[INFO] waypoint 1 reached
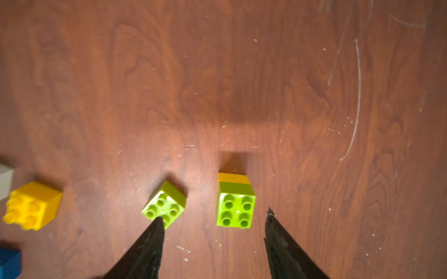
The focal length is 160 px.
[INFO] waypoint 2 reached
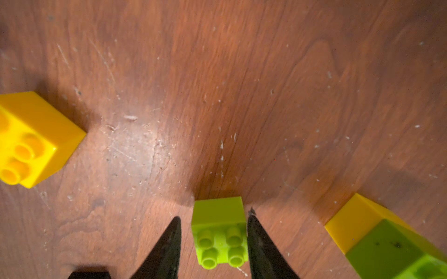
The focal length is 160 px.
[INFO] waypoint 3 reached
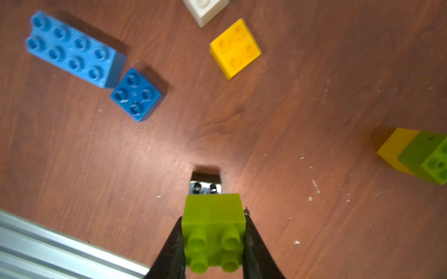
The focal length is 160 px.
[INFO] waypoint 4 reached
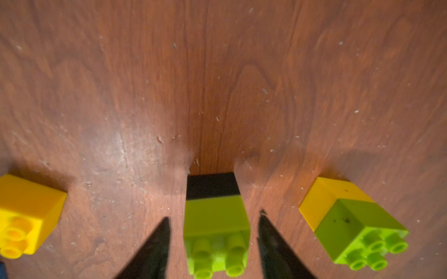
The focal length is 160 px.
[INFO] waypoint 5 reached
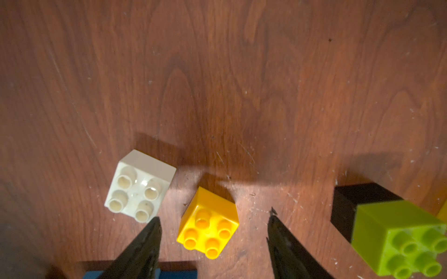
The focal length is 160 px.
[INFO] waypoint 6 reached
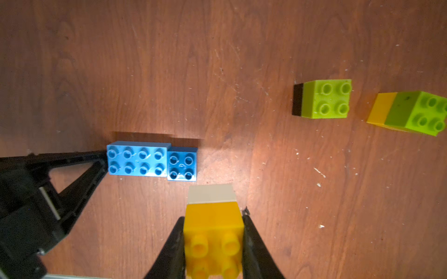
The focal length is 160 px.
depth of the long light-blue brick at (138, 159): 163 mm.
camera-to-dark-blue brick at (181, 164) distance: 166 mm.
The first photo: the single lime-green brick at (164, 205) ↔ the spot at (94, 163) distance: 86 mm.
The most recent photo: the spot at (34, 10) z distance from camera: 154 mm.
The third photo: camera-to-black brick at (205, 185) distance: 152 mm.
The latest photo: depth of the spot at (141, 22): 160 mm.
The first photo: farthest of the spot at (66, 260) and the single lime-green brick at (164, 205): The spot at (66, 260).
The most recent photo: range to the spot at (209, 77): 171 mm.
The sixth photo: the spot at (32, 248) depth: 115 mm.
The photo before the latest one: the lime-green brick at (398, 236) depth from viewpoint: 84 mm.
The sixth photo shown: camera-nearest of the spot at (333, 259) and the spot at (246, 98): The spot at (246, 98).
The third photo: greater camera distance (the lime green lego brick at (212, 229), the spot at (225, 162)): The spot at (225, 162).
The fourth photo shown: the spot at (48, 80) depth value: 71 mm.
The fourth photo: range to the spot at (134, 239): 122 mm.
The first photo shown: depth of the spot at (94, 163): 162 mm.
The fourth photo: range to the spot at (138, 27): 67 mm.
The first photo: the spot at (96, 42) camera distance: 140 mm.
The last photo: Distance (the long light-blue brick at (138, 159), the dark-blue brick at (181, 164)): 45 mm.
